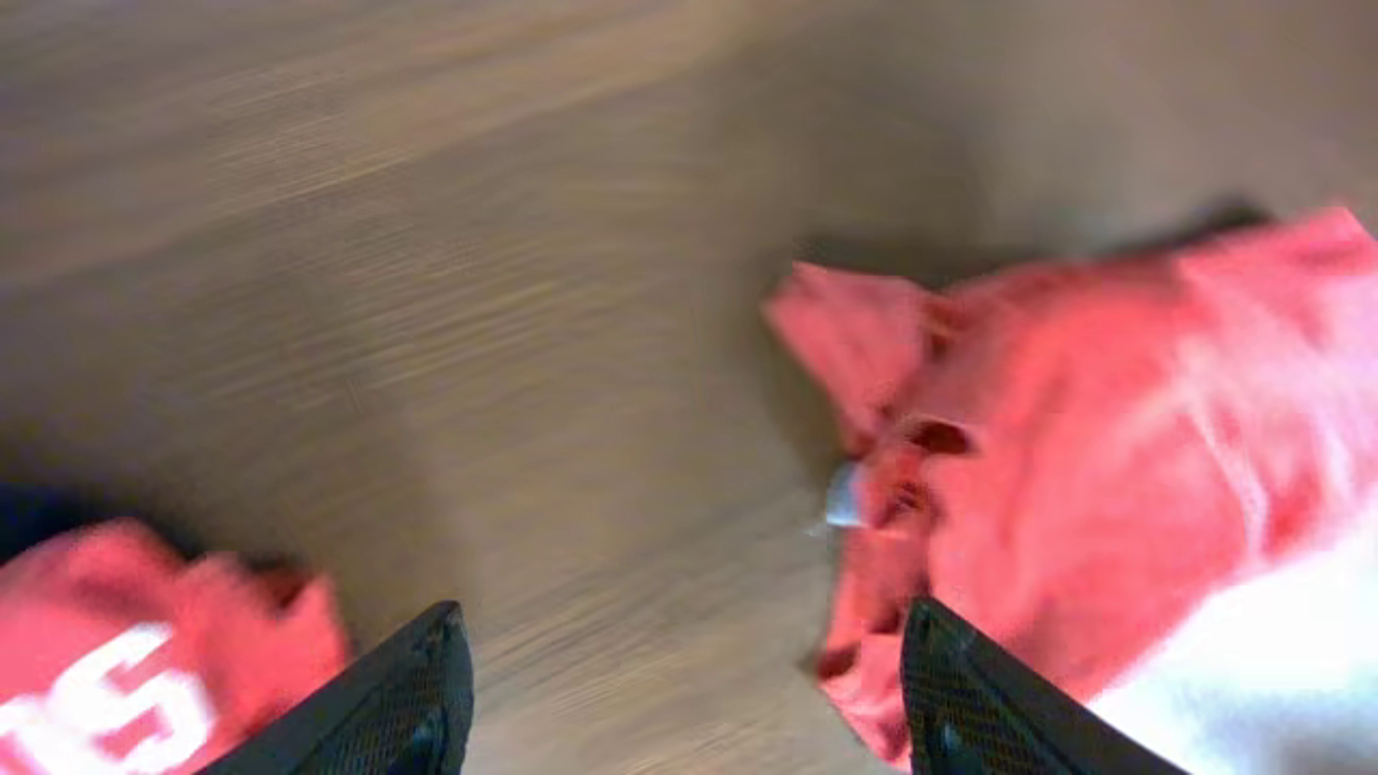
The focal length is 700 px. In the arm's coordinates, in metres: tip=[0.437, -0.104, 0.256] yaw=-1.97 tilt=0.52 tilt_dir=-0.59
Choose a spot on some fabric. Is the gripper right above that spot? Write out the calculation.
Fabric: at (1107, 412)
Where the gripper would land: (633, 480)
Gap right in the image ≈ 0.234 m
Gap up in the image ≈ 0.037 m
Image right, in the arm's axes = (cos(yaw), sin(yaw)) = (cos(-1.97), sin(-1.97)) = (-0.389, -0.921)
Image up, in the arm's axes = (-sin(yaw), cos(yaw)) = (0.921, -0.389)
Move = gap right × image right + gap up × image up = 0.234 × (-0.389, -0.921) + 0.037 × (0.921, -0.389) = (-0.057, -0.230) m
Target = tip + move = (0.437, -0.104) + (-0.057, -0.230) = (0.380, -0.334) m
Length of the move = √((-0.057)² + (-0.230)²) = 0.237 m
Lined up (within 0.02 m)? 0.237 ≥ 0.02, so no
